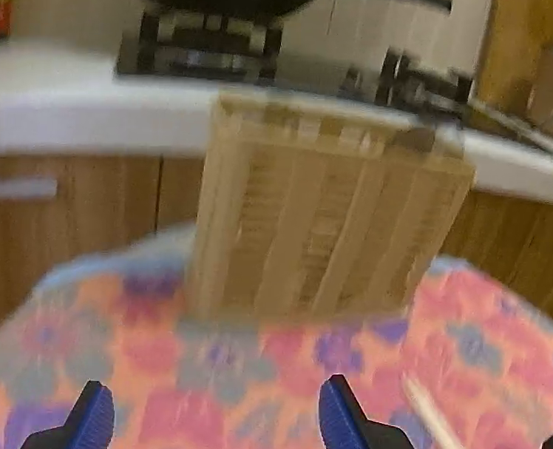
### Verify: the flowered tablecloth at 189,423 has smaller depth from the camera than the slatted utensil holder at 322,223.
yes

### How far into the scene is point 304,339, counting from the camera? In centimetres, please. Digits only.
32.4

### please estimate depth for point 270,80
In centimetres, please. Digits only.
56.6

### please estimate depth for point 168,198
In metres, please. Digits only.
0.467

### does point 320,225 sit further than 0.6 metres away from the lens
no

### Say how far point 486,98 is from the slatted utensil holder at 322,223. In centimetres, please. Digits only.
110.4

